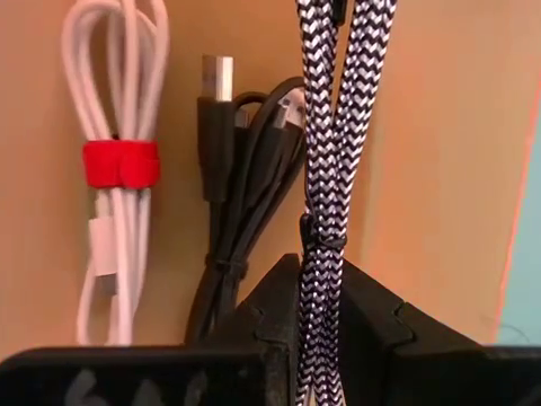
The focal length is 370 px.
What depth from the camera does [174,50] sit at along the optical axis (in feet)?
0.433

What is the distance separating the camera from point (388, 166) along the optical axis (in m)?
0.157

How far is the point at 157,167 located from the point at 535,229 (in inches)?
7.27

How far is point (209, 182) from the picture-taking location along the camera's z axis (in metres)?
0.123

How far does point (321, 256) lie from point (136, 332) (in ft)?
0.326

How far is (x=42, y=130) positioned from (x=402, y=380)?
0.134 m

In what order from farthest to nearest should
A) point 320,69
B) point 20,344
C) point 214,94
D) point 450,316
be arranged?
point 450,316 → point 20,344 → point 214,94 → point 320,69

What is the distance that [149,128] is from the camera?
0.396ft

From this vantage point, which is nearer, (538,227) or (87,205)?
(87,205)

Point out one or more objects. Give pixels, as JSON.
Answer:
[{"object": "silver-grey braided cable", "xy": [325, 134]}, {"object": "thin black tie", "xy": [319, 244]}, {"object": "black cable", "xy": [249, 193]}, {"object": "white cable", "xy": [120, 169]}]

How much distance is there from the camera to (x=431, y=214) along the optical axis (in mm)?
166

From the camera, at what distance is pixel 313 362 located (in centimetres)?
8.7

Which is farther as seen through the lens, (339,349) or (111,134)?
(111,134)

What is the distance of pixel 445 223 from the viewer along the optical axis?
16.9 cm

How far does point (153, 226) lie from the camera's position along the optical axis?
0.141 metres

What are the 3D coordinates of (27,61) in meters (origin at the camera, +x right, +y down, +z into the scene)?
(-0.081, -0.047, 0.123)

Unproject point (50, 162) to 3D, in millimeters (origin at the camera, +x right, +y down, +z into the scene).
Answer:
(-78, -14, 130)

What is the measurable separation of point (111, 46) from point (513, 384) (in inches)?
5.31
